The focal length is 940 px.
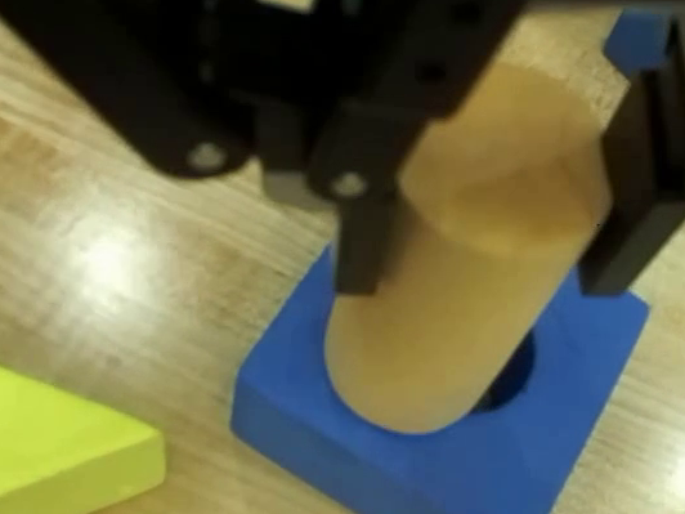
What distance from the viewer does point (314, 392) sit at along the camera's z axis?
20.8cm

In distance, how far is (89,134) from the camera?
0.898ft

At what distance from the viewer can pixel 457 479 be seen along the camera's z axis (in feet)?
0.67

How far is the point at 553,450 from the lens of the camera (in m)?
0.21

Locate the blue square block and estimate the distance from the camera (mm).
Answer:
(455,481), 203 mm

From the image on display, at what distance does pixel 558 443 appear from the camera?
0.21 metres

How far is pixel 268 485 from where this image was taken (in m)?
0.23
